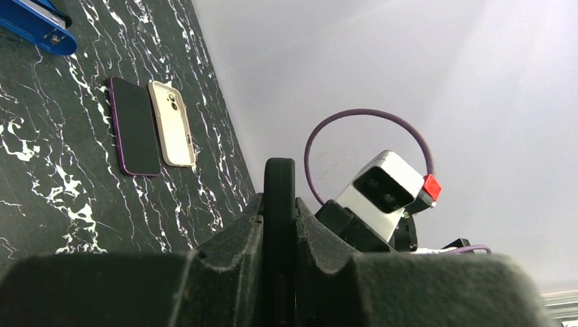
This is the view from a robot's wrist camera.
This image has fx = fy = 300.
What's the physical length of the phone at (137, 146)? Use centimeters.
A ruler laid along the phone at (137, 146) would read about 15 centimetres.
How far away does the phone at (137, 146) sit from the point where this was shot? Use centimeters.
Measured from the camera, the phone at (137, 146) is 43 centimetres away.
